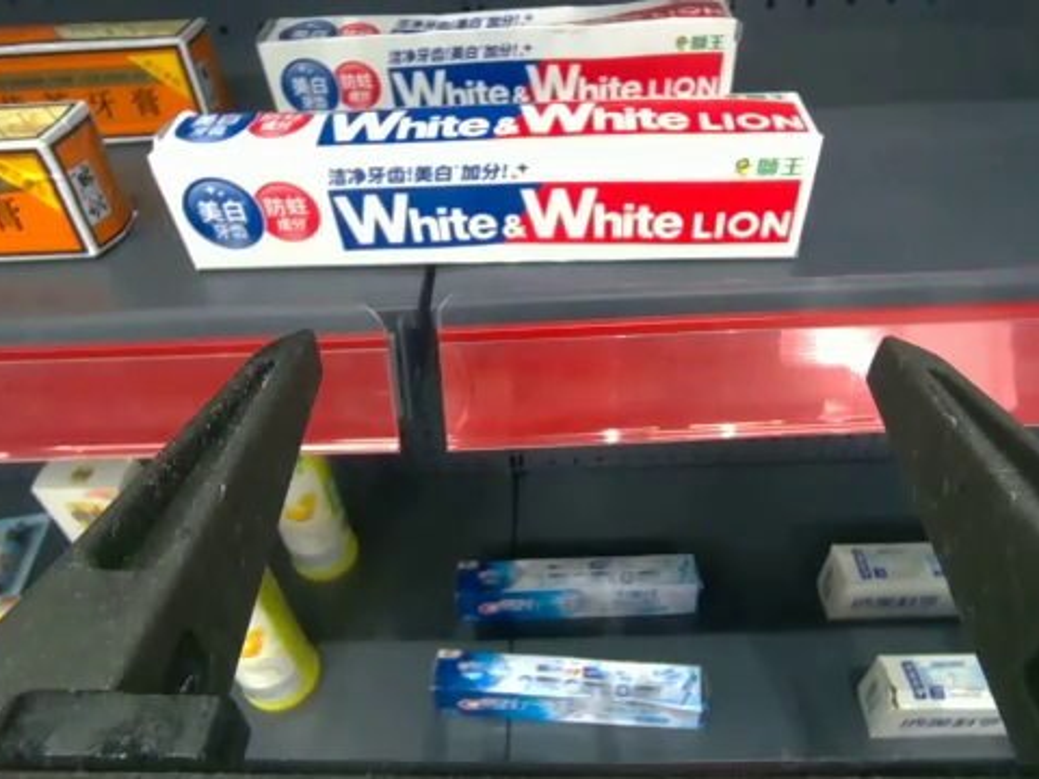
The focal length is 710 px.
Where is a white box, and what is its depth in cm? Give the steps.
Position in the image: (485, 195)
Endpoints: (159, 188), (815, 175)
Span in the image = sqrt((815 - 159)^2 + (188 - 175)^2) = 656 px
Physical span: about 20.8 cm
Distance from the camera = focal length * physical span / span in the image = 710 * 20.8 / 656 = 22.5 cm
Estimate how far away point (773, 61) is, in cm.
36.8
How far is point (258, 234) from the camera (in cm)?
23.6
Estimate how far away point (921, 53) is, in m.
0.372
